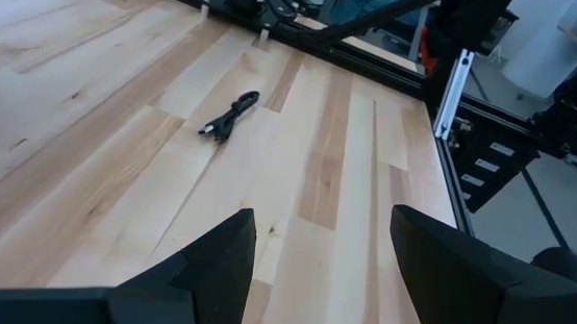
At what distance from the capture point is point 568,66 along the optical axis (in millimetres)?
3471

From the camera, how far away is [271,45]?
57.2cm

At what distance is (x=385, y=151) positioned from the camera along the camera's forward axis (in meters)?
0.44

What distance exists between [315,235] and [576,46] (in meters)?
4.42

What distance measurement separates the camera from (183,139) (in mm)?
336

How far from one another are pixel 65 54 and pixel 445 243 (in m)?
0.43

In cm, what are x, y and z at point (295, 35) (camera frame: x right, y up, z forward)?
(1.2, 21.9, 58.5)

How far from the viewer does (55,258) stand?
0.709 feet

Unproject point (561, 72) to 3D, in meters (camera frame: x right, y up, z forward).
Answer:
(2.906, 0.952, 3.518)

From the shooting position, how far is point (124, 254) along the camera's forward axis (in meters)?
0.23

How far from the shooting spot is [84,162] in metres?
0.28

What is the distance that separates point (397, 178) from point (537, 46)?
4.25 meters

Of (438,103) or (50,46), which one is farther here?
(438,103)

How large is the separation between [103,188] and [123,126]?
0.08m

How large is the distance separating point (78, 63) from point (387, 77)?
1.541ft

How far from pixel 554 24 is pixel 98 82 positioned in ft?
14.90

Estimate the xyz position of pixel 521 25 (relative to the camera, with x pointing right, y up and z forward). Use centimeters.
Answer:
(260.4, 152.6, 370.9)

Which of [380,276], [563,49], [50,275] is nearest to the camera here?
[50,275]

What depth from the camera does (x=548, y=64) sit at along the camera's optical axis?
355.4 centimetres

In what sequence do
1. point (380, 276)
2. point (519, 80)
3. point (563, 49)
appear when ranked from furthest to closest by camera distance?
point (519, 80)
point (563, 49)
point (380, 276)

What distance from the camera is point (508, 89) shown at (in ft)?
12.45

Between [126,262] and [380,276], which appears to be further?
[380,276]
